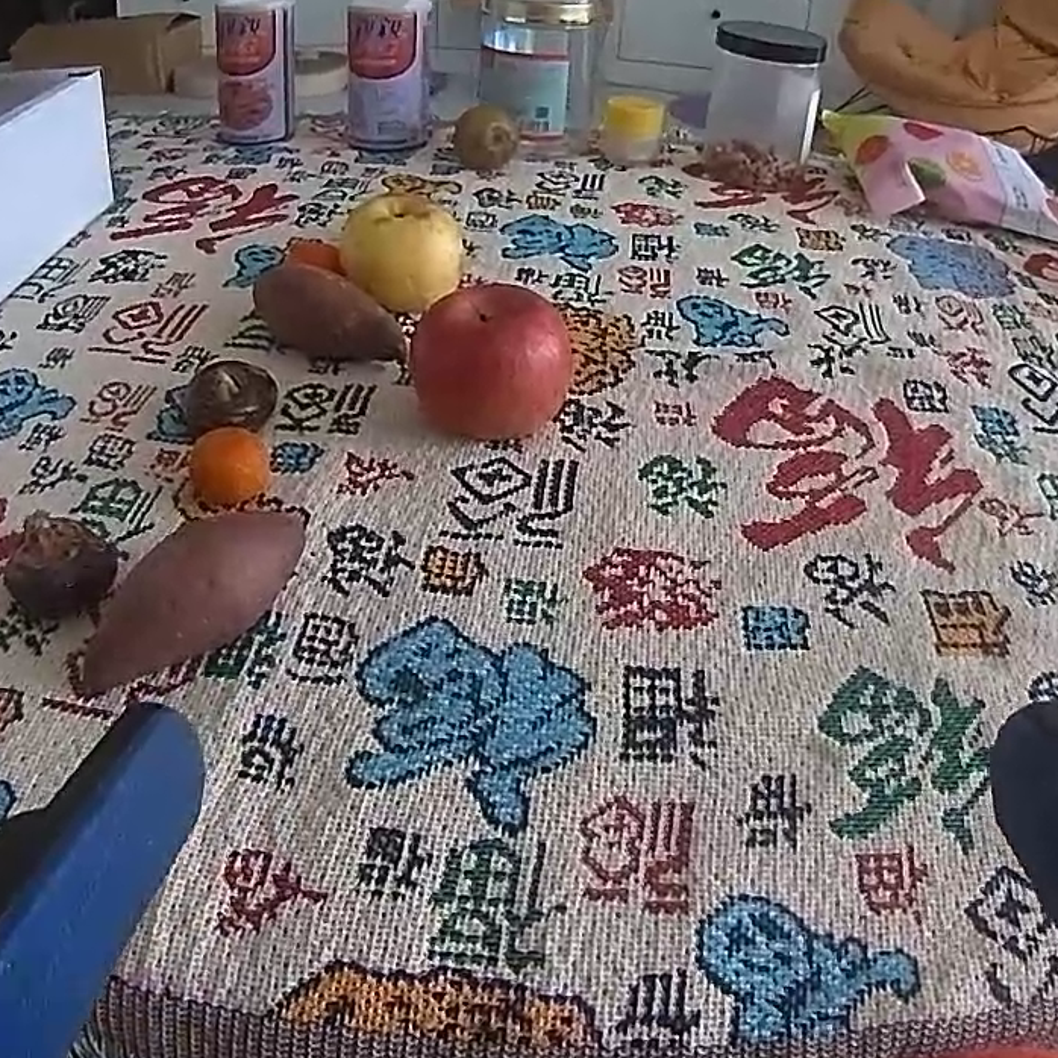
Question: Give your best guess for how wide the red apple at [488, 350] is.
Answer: About 6.6 cm

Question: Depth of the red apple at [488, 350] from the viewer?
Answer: About 35.9 cm

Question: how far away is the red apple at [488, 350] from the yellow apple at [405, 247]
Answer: About 12.2 cm

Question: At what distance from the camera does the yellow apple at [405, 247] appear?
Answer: About 45.0 cm

